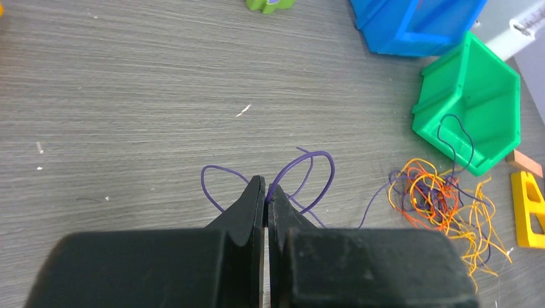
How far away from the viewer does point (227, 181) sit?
~28.1 cm
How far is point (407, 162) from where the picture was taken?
~38.9 cm
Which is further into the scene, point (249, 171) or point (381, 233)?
point (249, 171)
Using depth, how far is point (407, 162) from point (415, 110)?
~8.8 cm
